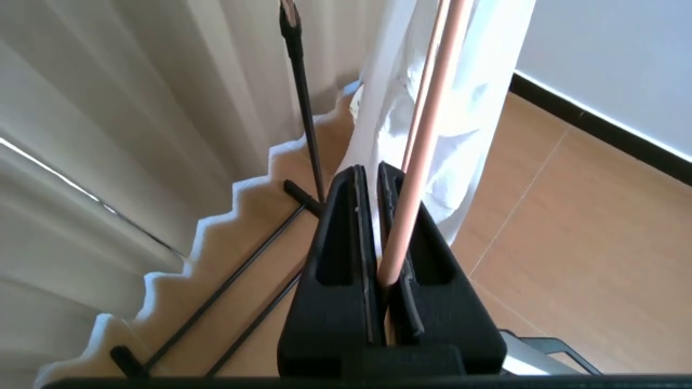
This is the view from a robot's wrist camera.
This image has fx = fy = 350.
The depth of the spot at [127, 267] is 1.032 metres.
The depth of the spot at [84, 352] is 1.067 metres.
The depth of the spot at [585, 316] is 1.031 metres.
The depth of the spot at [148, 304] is 1.132 metres.
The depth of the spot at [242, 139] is 1.078 metres.
